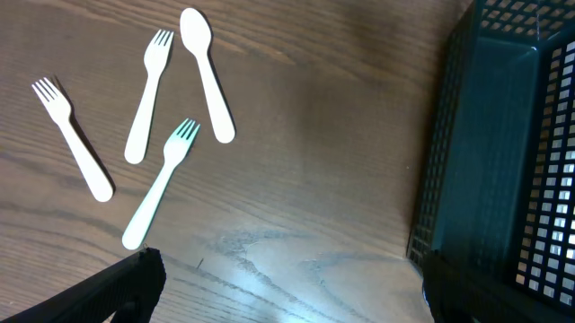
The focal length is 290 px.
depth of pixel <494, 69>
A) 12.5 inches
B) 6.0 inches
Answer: A)
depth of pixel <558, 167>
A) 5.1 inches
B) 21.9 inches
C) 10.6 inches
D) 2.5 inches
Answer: C)
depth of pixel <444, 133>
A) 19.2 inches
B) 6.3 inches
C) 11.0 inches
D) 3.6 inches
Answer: C)
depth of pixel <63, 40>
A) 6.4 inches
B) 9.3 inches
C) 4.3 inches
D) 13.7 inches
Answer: D)
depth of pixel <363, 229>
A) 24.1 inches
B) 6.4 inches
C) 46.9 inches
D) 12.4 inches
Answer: D)
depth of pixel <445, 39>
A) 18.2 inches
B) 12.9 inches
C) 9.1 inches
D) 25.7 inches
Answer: B)
